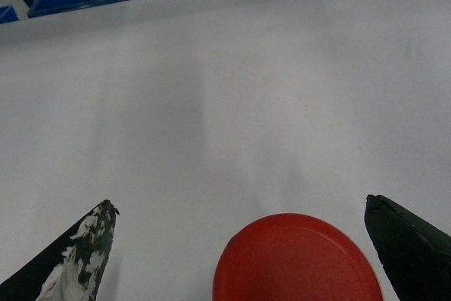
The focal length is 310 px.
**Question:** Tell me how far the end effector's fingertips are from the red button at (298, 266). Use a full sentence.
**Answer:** The separation between the fingertips and the red button at (298, 266) measures 37mm.

